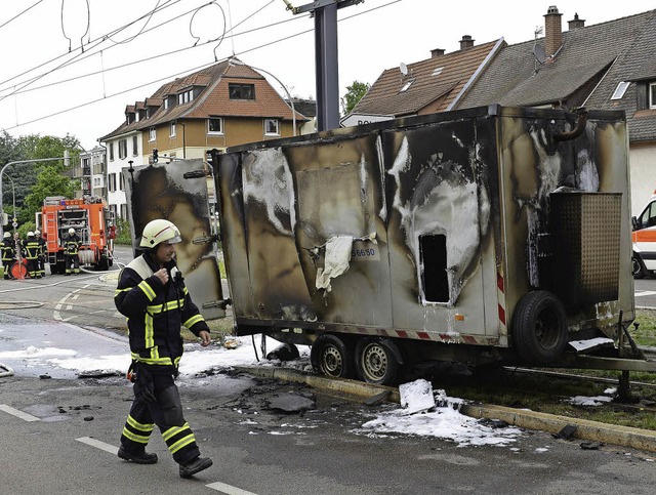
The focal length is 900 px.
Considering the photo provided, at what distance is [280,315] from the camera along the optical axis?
10.1 meters

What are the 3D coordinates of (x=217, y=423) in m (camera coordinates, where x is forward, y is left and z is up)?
(8.14, 0.99, -1.59)

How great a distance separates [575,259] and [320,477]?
3.30 meters

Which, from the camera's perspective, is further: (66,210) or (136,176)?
(66,210)

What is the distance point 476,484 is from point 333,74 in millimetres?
7985

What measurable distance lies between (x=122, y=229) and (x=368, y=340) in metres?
56.7

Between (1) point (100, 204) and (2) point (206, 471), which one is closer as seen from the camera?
(2) point (206, 471)

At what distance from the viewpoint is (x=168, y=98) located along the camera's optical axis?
222ft

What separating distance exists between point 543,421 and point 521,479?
4.47ft

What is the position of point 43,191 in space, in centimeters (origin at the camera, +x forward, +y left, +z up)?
(7631, 2400, 476)

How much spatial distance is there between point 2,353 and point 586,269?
8.75m

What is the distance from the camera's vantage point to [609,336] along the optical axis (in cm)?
905

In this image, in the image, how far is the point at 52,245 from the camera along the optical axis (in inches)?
1366

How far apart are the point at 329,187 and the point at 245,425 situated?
2659 mm

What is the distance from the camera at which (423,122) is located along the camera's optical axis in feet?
27.5

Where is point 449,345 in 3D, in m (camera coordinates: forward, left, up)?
(8.68, -1.17, -0.94)

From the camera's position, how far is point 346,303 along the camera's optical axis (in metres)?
9.29

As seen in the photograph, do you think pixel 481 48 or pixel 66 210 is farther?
pixel 481 48

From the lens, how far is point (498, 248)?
784 centimetres

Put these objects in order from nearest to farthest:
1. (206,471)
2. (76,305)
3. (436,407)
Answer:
(206,471), (436,407), (76,305)

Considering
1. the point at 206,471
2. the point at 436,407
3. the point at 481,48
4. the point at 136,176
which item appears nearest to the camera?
the point at 206,471

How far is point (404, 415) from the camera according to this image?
812cm

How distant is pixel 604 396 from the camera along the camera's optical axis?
8.66m
